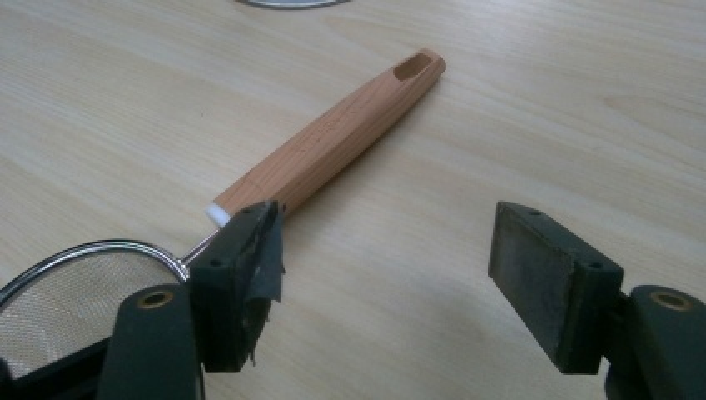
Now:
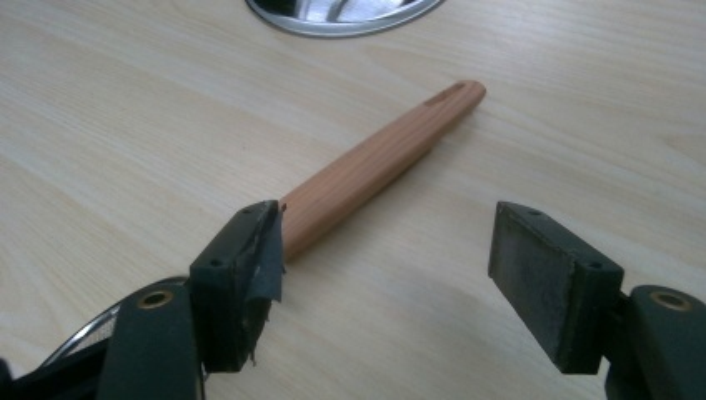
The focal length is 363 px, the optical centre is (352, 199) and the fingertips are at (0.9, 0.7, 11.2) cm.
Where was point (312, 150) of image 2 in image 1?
[272, 116]
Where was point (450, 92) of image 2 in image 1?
[416, 66]
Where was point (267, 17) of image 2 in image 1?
out of view
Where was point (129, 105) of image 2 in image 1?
[83, 75]
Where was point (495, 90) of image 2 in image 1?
[450, 57]
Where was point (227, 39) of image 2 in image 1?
[186, 10]
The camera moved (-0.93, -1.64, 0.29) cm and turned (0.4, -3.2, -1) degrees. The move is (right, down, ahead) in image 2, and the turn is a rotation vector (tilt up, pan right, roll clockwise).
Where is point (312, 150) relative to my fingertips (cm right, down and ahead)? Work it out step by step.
Match in image 1: (272, 116)
Lens distortion: small
Without the rotation = (272, 116) rotated by (-0.4, 3.2, 1) degrees = (295, 118)
Parallax in y = 118 - 150 = -32 px
Pixels from centre = 118 - 199 = -81 px
Depth = (focal length * move down - pixels from centre * move ahead) / parallax = (363 * (-1.64) - (-81) * 0.29) / (-32) = (-595.32 - (-23.49)) / (-32) = -571.83 / (-32) = 17.9 cm
Right of the camera = (x - centre x) * depth / focal length = (312 - 352) * 17.9 / 363 = -2.0 cm
Down from the camera = (y - centre y) * depth / focal length = (150 - 199) * 17.9 / 363 = -2.4 cm
Offset = (right, down, depth) - fingertips = (-2.0, -2.4, 17.9) - (0.9, 0.7, 11.2) = (-2.9, -3.1, 6.7) cm
Is that point where the fingertips would close? no
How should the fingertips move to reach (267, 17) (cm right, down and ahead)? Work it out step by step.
Match in image 1: out of view, so can't triangulate
Depth by eye ~ 21.8 cm
Right of the camera = (x - centre x) * depth / focal length = (267 - 352) * 21.8 / 363 = -5.1 cm
Down from the camera = (y - centre y) * depth / focal length = (17 - 199) * 21.8 / 363 = -10.9 cm
Offset = (right, down, depth) - fingertips = (-5.1, -10.9, 21.8) - (0.9, 0.7, 11.2) = (-6.0, -11.6, 10.6) cm
Is that point where the fingertips would close? no
